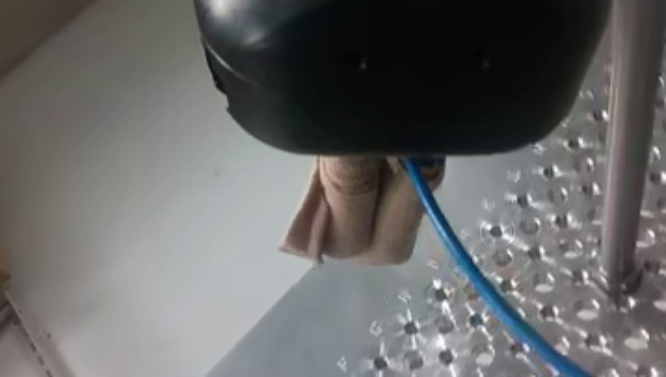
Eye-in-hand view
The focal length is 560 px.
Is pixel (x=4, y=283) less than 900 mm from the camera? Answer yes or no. No
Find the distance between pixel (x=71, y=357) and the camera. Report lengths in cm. Maybe 119.3 cm.
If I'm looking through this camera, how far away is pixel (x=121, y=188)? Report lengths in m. 1.465 m, roughly.
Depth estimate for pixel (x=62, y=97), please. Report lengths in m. About 1.839 m from the camera.
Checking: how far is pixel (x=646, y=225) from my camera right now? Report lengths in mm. Maybe 238 mm.
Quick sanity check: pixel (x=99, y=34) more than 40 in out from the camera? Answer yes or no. Yes
